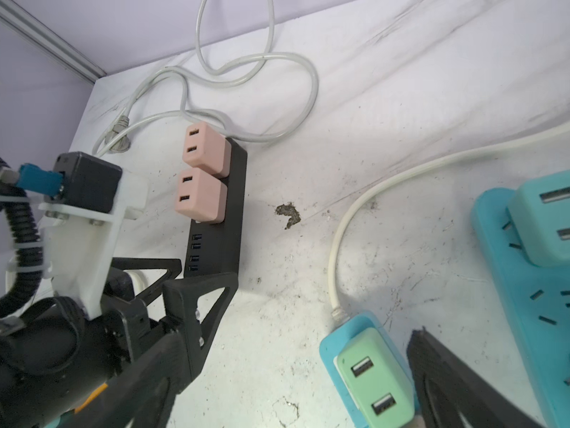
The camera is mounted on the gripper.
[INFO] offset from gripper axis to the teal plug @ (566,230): 135 millimeters to the right and 25 millimeters up
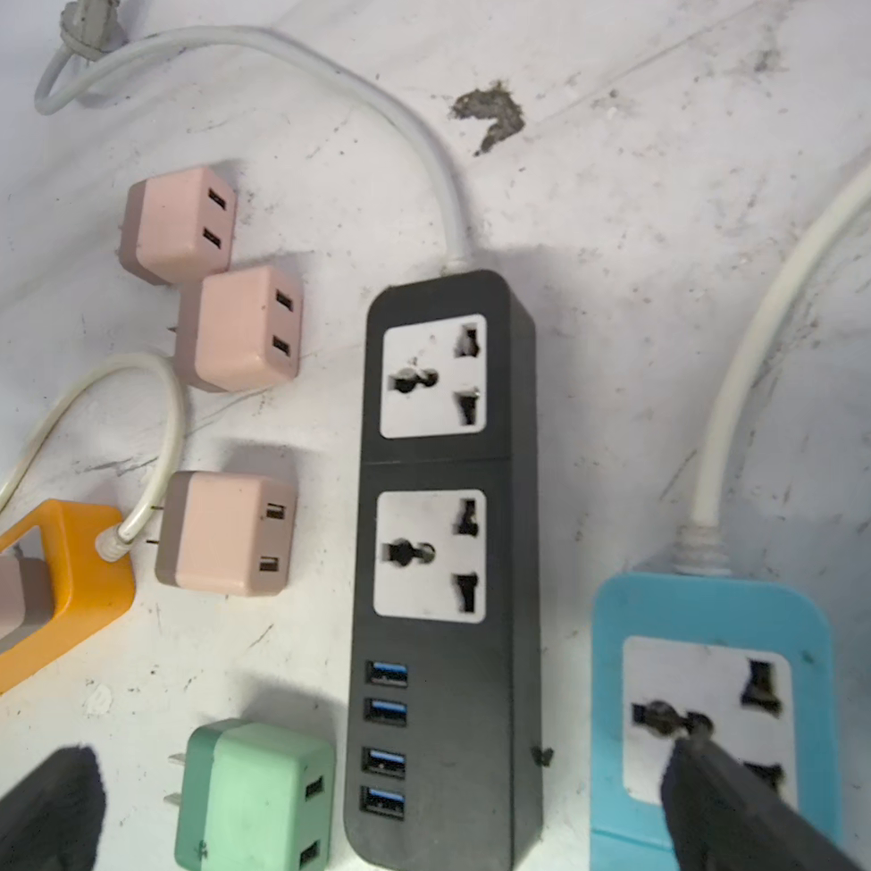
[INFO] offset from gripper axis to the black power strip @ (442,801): 19 millimeters to the right and 65 millimeters down
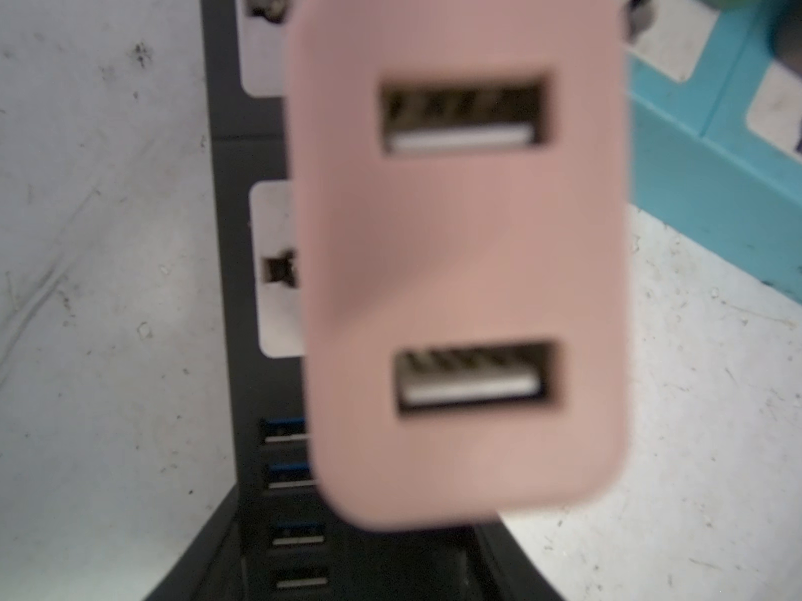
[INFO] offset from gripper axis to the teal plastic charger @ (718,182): 90 millimeters to the right and 74 millimeters up
